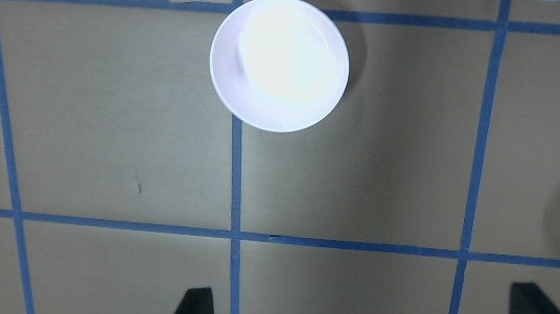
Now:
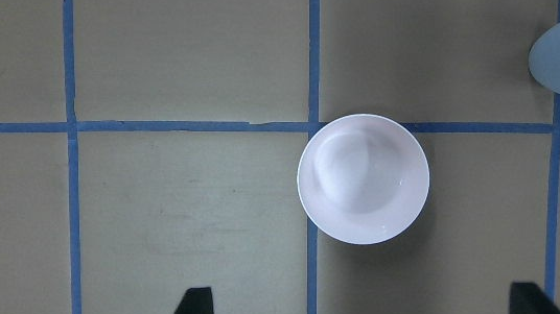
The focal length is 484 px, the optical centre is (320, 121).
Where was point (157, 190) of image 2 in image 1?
[80, 65]
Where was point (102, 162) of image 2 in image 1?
[23, 32]
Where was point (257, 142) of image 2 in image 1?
[179, 21]
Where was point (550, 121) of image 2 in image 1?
[494, 18]
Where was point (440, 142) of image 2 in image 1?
[373, 33]
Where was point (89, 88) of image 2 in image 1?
out of view
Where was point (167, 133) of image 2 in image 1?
[86, 5]
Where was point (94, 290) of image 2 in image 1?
[28, 158]
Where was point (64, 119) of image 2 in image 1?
out of view
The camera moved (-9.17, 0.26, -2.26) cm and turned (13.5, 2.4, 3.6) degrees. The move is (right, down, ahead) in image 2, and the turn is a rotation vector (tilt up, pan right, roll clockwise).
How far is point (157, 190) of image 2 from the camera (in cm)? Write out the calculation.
In image 1: (80, 65)
Lens distortion: small
Without the rotation = (80, 65) rotated by (-13.5, -2.4, -3.6) degrees = (54, 196)
Shift in x = 54 - 157 = -103 px
Pixels from centre = 54 - 320 = -266 px
Depth = (focal length * move right - pixels from centre * move ahead) / shift = (484 * (-9.17) - (-266) * (-2.26)) / (-103) = (-4438.28 - 601.16) / (-103) = -5039.44 / (-103) = 48.9 cm
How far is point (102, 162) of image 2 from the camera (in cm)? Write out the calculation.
In image 1: (23, 32)
Lens distortion: small
Without the rotation = (23, 32) rotated by (-13.5, -2.4, -3.6) degrees = (-4, 166)
Shift in x = -4 - 102 = -106 px
Pixels from centre = -4 - 320 = -324 px
Depth = (focal length * move right - pixels from centre * move ahead) / shift = (484 * (-9.17) - (-324) * (-2.26)) / (-106) = (-4438.28 - 732.24) / (-106) = -5170.52 / (-106) = 48.8 cm
